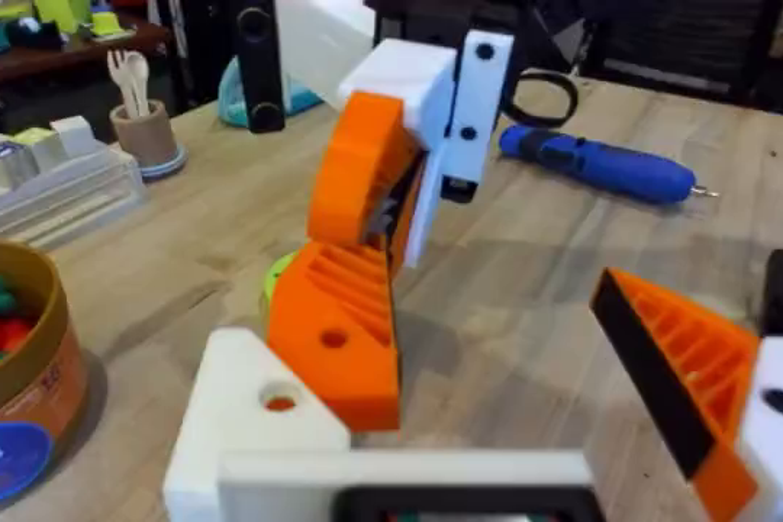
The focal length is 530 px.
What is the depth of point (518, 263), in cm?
47.0
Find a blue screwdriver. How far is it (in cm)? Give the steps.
Pixel: (638, 174)
Endpoints: (603, 189), (615, 147)
Apparent span = √((615 - 603)² + (189 - 147)²) = 44 px
True span ≈ 4.4 cm
Depth = focal length × true span / apparent span = 530 × 4.4 / 44 = 53.0 cm
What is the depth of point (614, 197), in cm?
55.9
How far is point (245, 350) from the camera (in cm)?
12.1
